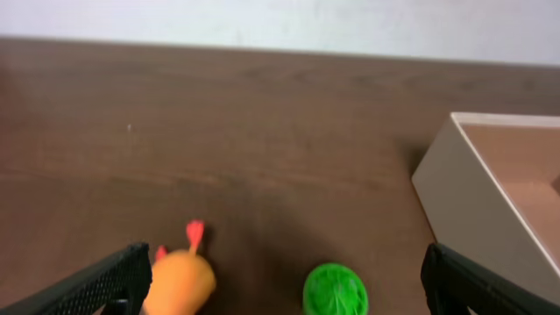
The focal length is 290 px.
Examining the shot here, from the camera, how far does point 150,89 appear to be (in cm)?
44.8

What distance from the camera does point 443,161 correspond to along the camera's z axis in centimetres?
28.5

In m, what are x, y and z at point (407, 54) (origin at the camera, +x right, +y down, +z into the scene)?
(0.257, -0.208, 0.571)

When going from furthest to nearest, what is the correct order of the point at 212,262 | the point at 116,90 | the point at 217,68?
the point at 217,68 > the point at 116,90 > the point at 212,262

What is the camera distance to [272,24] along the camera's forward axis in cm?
52.4

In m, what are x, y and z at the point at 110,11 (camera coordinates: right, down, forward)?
(-0.302, -0.259, 0.505)

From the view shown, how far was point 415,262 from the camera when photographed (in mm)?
274

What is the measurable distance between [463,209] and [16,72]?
65.2cm

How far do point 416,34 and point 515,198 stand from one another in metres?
0.35

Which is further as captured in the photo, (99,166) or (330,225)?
(99,166)

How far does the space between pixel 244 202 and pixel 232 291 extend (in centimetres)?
9.4

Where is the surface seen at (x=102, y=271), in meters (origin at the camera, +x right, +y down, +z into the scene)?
(-0.046, 0.029, 0.073)

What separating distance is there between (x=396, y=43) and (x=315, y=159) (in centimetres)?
34.9

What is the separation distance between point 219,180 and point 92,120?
21.0 centimetres

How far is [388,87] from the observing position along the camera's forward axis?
0.50m

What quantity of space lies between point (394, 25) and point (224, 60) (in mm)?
324

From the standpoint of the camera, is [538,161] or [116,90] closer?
[538,161]

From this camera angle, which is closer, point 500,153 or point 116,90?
point 500,153

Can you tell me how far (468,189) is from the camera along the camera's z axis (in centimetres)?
25.1

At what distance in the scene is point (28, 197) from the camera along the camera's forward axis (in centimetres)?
29.7

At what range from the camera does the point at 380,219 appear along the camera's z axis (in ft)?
1.00

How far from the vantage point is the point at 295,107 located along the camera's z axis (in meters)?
0.44

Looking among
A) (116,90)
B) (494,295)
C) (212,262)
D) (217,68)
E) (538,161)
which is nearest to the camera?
(494,295)
